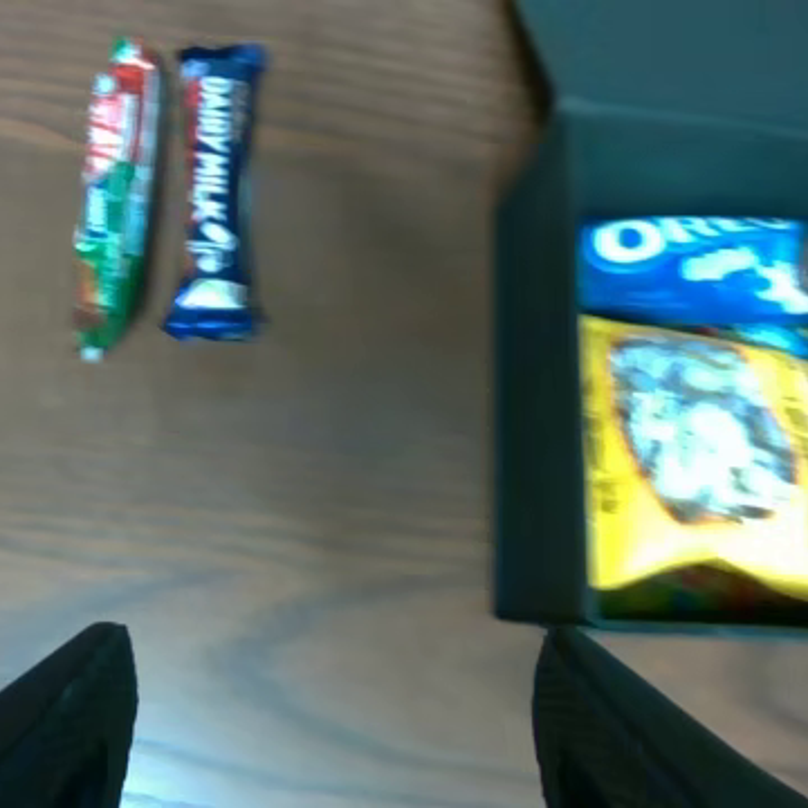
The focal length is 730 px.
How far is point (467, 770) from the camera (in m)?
0.279
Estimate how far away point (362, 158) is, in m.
0.337
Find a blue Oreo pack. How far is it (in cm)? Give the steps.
Position in the image: (674, 270)
Edge pixels: (760, 218), (760, 322)
Size in the image = 322 − 218 = 104 px
True size ≈ 4.2 cm
Depth = focal length × true size / size in the image = 730 × 4.2 / 104 = 29.5 cm
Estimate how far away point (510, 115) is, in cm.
35.0
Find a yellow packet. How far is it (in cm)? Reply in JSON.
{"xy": [723, 474], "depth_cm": 25.4}
